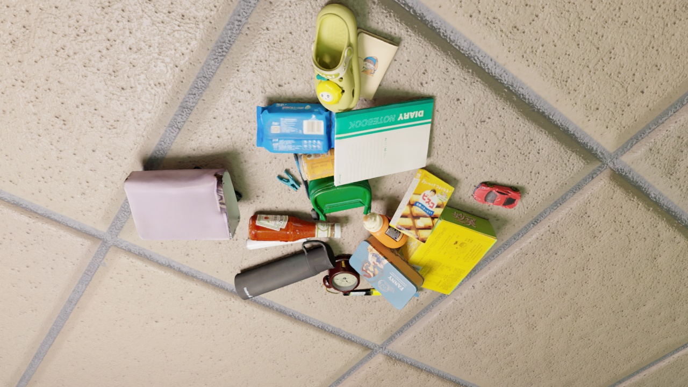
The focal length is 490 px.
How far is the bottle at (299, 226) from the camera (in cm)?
110.5
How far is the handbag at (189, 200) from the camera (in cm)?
100.4
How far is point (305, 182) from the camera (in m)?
1.061
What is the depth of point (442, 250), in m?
1.131
